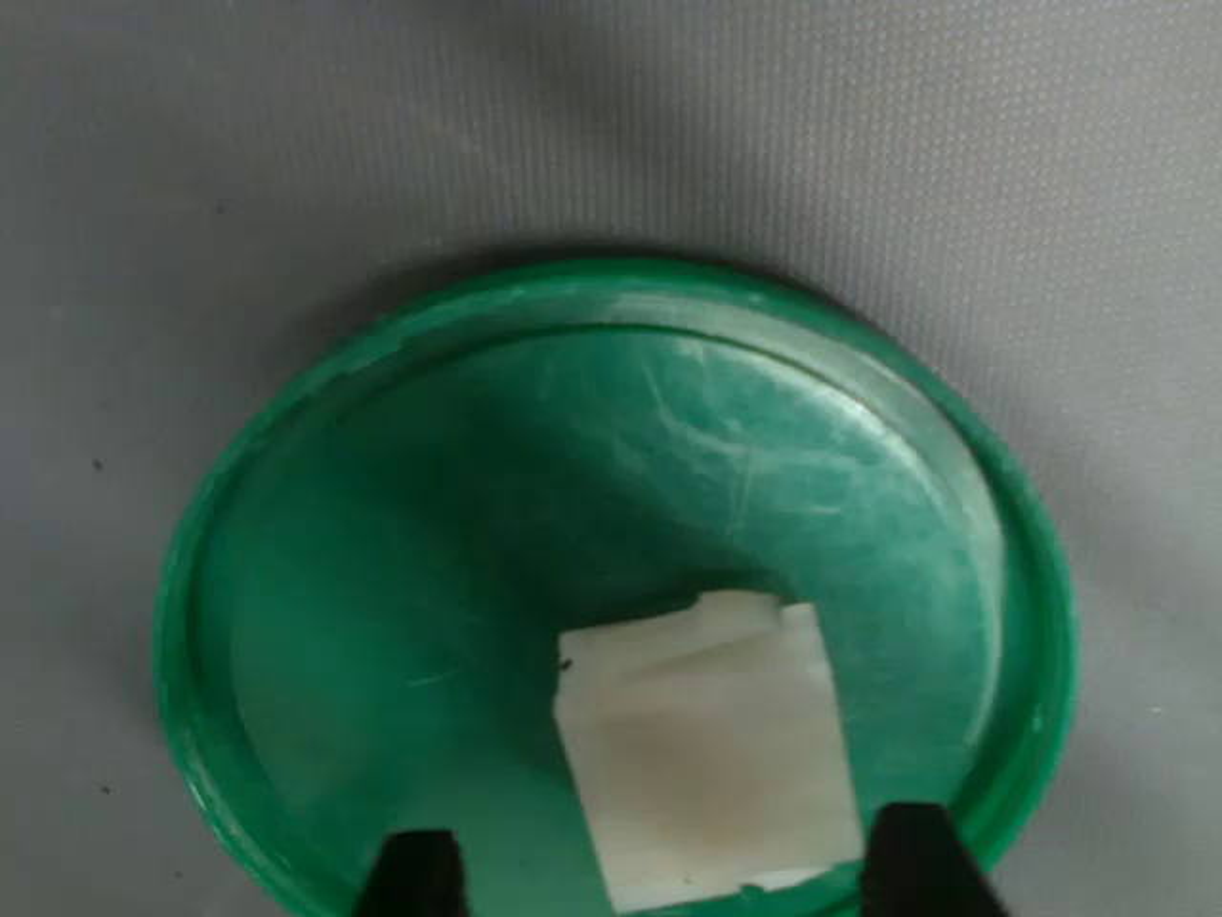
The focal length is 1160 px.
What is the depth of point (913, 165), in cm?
10.1
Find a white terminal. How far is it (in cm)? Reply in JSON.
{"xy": [701, 755], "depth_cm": 11.3}
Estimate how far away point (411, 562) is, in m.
0.114
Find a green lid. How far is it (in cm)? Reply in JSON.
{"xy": [571, 478], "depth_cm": 11.0}
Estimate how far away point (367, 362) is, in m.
0.104
